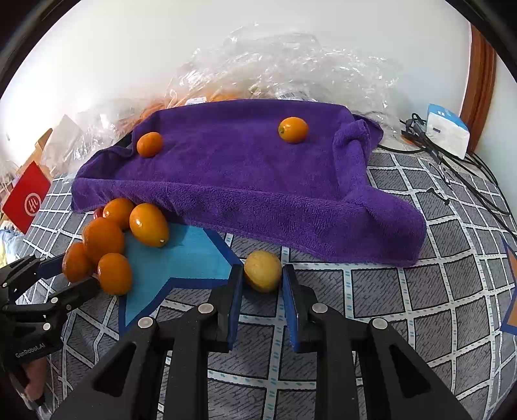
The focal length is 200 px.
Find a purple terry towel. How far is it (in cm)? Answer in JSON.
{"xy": [223, 171], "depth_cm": 19.5}
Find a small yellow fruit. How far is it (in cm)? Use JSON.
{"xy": [262, 267], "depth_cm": 10.7}
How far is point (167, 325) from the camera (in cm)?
6.5
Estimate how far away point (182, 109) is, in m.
0.28
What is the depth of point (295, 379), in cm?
8.1
